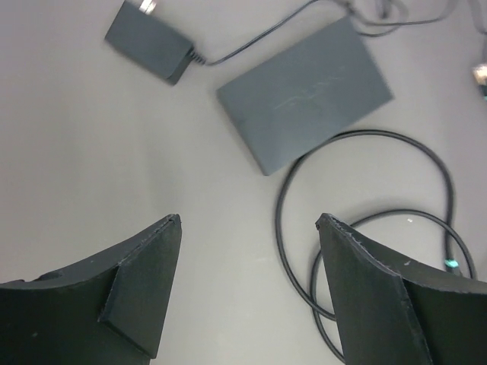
(1) Should the jaws be shifted right to match up with the black power adapter at column 139, row 36?
Solution: No.
(2) Along the viewing direction, how far away is the black power adapter at column 139, row 36?
Solution: 0.276m.
